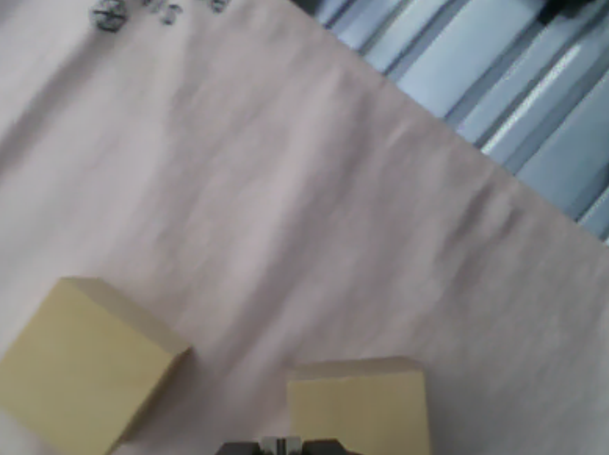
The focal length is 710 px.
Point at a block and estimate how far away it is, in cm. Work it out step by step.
Pixel: (90, 361)
Edges: (26, 327), (143, 411)
Apparent size = √((143 − 26)² + (411 − 327)²) = 144 px
Real size ≈ 6.1 cm
Depth = focal length × real size ÷ apparent size = 710 × 6.1 ÷ 144 = 30.1 cm
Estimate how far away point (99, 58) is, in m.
0.36
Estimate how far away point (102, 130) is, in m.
0.36
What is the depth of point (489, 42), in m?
0.37
